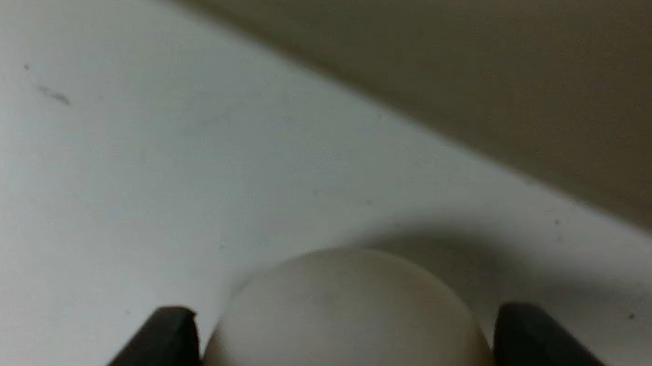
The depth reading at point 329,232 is 13.1 cm.
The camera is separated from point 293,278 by 11.1 cm.
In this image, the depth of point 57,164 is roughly 12.9 cm.
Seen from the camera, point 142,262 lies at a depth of 13.1 cm.
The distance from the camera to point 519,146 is 13.1 cm.
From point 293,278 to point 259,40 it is 3.9 cm.
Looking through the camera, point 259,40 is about 12.7 cm away.
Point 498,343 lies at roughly 11.2 cm from the camera.
